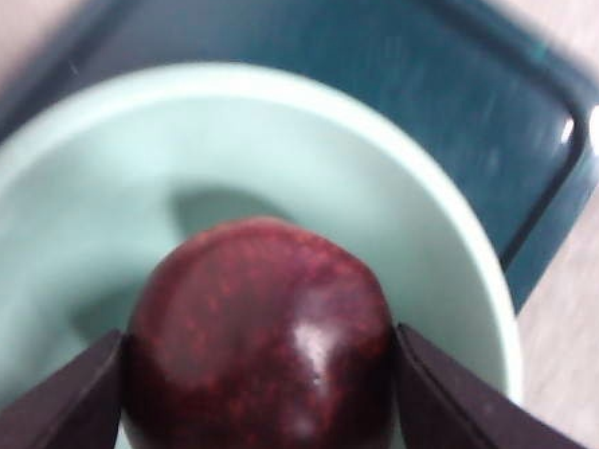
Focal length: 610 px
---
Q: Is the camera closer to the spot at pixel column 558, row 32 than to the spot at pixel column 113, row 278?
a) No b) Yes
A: a
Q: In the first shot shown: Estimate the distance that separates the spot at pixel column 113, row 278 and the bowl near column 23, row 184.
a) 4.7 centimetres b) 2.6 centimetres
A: a
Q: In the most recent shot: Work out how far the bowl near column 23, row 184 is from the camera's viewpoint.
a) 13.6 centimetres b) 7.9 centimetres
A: a
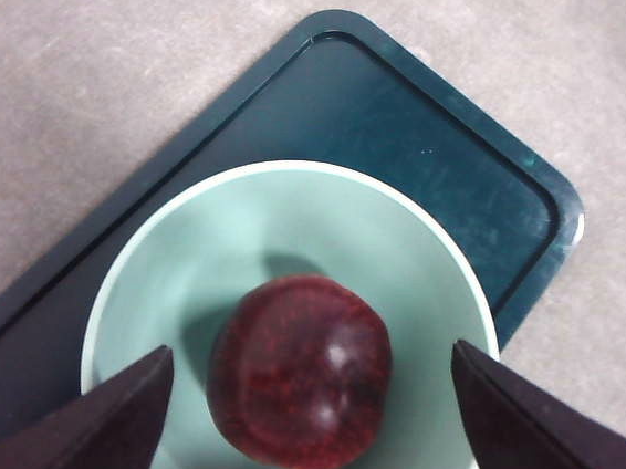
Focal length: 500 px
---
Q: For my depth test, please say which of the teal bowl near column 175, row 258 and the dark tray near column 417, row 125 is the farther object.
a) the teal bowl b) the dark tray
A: b
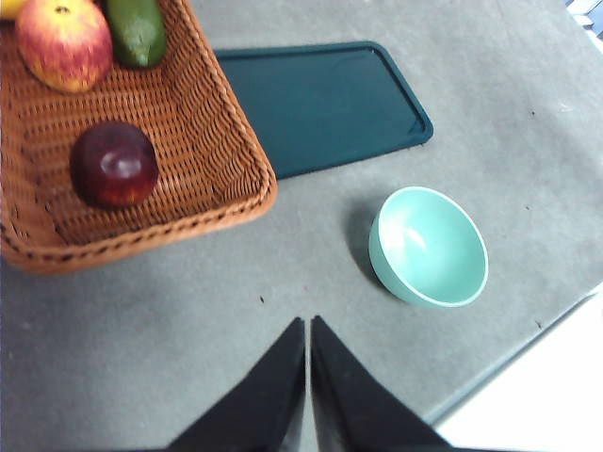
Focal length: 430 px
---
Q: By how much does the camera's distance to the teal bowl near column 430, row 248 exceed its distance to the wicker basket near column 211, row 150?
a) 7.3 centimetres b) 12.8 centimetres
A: a
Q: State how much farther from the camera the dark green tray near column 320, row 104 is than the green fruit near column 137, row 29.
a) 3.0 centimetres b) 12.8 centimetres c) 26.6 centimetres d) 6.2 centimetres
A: b
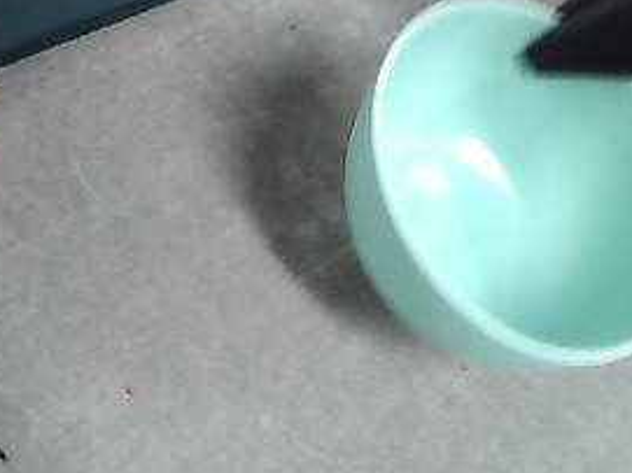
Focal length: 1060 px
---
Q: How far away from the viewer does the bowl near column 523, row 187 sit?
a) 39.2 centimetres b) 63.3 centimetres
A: a
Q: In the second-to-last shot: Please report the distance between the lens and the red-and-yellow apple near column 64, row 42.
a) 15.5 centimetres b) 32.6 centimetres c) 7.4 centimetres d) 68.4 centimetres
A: b
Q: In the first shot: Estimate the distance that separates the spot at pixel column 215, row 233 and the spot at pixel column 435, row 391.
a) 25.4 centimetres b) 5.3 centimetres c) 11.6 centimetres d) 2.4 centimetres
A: b
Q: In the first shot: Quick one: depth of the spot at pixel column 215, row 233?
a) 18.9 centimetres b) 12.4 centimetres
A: b
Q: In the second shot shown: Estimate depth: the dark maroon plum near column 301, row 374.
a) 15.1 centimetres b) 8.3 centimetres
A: a
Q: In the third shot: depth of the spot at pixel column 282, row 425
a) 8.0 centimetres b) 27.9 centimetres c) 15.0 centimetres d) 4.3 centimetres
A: a
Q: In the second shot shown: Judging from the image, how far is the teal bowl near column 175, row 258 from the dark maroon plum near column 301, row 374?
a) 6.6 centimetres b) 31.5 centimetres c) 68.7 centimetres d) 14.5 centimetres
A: a
